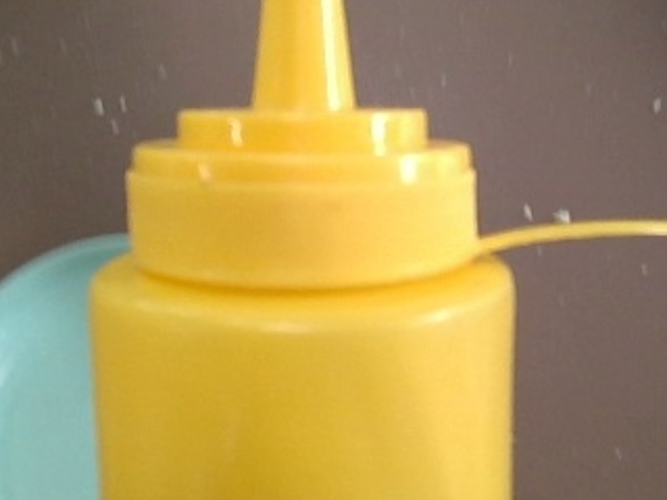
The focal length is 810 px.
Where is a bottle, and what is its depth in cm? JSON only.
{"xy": [305, 317], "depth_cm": 7.7}
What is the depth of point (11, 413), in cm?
38.9
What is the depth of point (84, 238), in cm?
41.1
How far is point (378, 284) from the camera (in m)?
0.081
